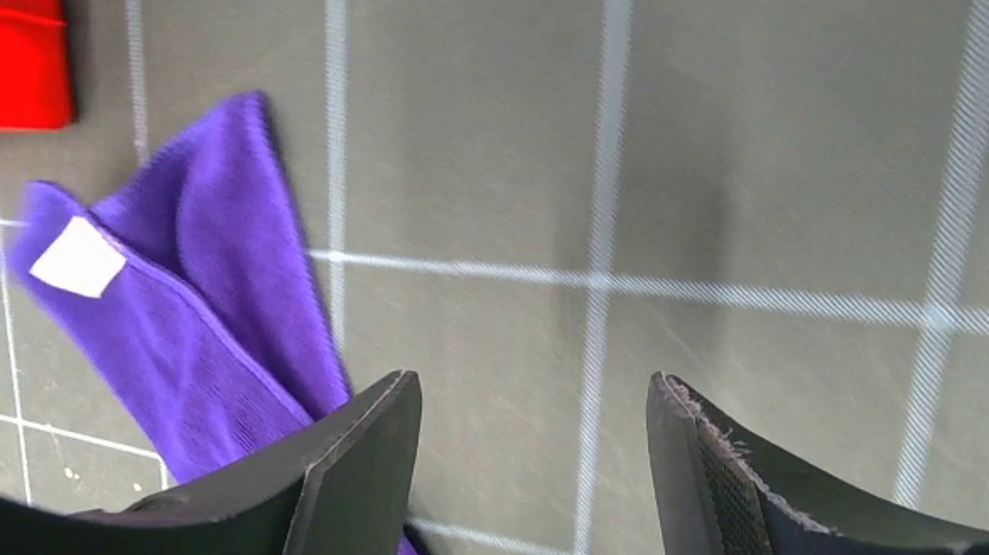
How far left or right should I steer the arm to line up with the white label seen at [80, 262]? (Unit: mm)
left: 200 mm
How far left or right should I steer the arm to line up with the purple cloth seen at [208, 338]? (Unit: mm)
left: 139 mm
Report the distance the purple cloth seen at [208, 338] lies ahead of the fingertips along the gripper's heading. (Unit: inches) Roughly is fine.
3 in
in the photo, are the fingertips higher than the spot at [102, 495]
yes
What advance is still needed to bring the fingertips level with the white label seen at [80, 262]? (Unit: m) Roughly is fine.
0.12 m
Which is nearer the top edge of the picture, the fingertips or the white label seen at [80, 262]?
the white label seen at [80, 262]
